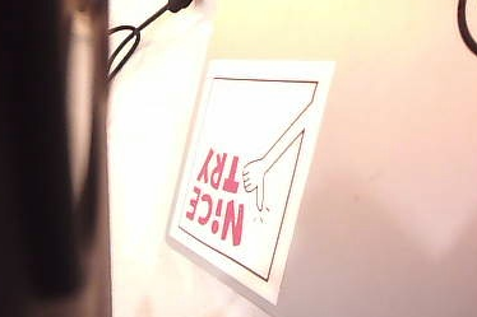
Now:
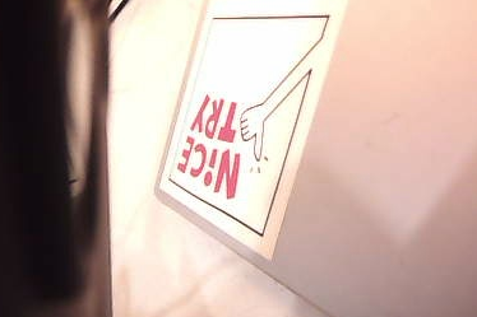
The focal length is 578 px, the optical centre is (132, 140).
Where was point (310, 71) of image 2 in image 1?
[303, 131]
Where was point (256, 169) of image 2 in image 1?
[259, 219]
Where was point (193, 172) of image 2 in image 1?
[200, 220]
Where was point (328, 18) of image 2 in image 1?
[317, 84]
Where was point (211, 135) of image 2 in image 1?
[216, 186]
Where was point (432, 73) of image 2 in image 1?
[408, 136]
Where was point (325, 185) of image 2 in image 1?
[321, 234]
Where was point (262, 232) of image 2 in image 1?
[266, 277]
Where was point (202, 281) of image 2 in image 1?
out of view
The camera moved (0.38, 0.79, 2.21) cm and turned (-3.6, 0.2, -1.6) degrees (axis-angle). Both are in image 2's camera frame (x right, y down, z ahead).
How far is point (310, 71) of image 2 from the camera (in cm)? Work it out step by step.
In image 1: (303, 131)
Lens distortion: small
Corrected for the turn = (303, 131) rotated by (3.6, -0.2, 1.6) degrees = (302, 99)
Disparity in y = 99 - 71 = 28 px
Pixels from centre = 99 - 140 = -41 px
Depth = (focal length * move down - pixels from centre * move ahead) / disparity = (578 * 0.79 - (-41) * 2.21) / 28 = (456.62 - (-90.61)) / 28 = 547.23 / 28 = 19.5 cm
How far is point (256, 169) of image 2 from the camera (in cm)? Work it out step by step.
In image 1: (259, 219)
Lens distortion: small
Corrected for the turn = (259, 219) rotated by (3.6, -0.2, 1.6) degrees = (254, 186)
Disparity in y = 186 - 169 = 17 px
Pixels from centre = 186 - 140 = 46 px
Depth = (focal length * move down - pixels from centre * move ahead) / disparity = (578 * 0.79 - 46 * 2.21) / 17 = (456.62 - 101.66) / 17 = 354.96 / 17 = 20.9 cm
